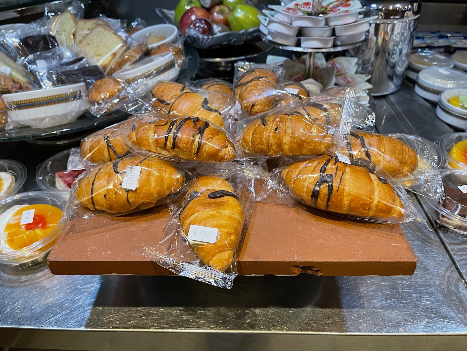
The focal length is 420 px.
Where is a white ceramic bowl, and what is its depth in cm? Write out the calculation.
Position in the image: (150, 70)
Edges: (115, 76), (176, 65)
Apparent size = sqrt((176 - 115)**2 + (76 - 65)**2) = 62 px
True size ~ 10.0 cm
Depth = focal length * true size / apparent size = 420 * 10.0 / 62 = 67.7 cm
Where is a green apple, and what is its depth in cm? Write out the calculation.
Position in the image: (243, 17)
Edges: (228, 22), (260, 13)
Apparent size = sqrt((260 - 228)**2 + (22 - 13)**2) = 33 px
True size ~ 7.0 cm
Depth = focal length * true size / apparent size = 420 * 7.0 / 33 = 89.1 cm
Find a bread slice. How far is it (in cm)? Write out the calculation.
Position in the image: (101, 45)
Edges: (82, 51), (123, 38)
Apparent size = sqrt((123 - 82)**2 + (51 - 38)**2) = 43 px
True size ~ 7.6 cm
Depth = focal length * true size / apparent size = 420 * 7.6 / 43 = 74.2 cm
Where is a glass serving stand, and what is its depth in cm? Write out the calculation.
Position in the image: (311, 51)
Edges: (261, 38), (365, 42)
Apparent size = sqrt((365 - 261)**2 + (42 - 38)**2) = 104 px
True size ~ 16.8 cm
Depth = focal length * true size / apparent size = 420 * 16.8 / 104 = 67.8 cm
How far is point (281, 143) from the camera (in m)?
0.501
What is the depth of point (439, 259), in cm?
54.5
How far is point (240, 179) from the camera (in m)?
0.530
